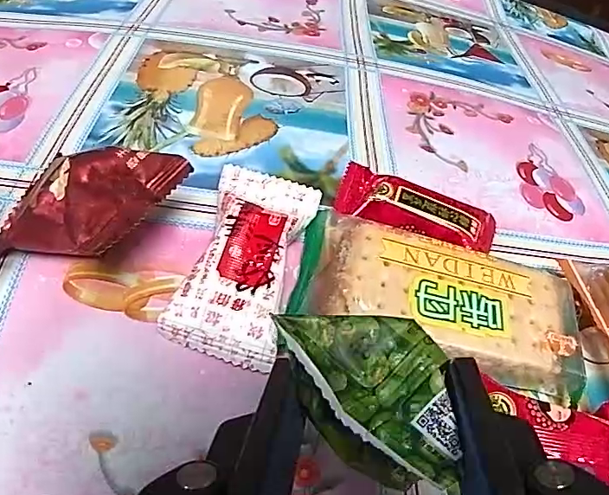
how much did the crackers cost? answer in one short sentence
i can't tell the price from a photo.
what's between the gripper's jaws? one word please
packet
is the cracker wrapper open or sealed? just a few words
it looks sealed
The cracker pack at column 447, row 309 and the tablecloth at column 49, row 395: which is further from the camera?
The cracker pack.
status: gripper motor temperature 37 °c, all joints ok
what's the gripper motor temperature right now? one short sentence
the gripper motor is at 37 °c.
How far away from the viewer does the spot at column 58, row 254 sit, in centimetres?
18.2 cm.
